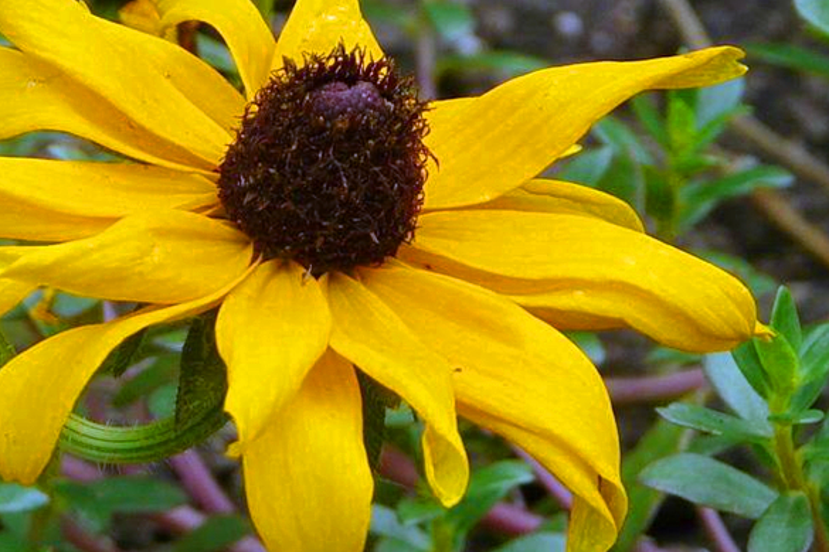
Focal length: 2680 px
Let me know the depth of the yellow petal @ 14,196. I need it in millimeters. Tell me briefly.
About 201 mm.
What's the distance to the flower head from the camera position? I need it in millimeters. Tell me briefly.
It's about 208 mm away.
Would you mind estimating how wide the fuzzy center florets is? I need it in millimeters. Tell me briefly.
Around 18 mm across.
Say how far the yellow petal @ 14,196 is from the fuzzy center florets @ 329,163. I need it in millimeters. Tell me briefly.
That's roughly 26 mm.
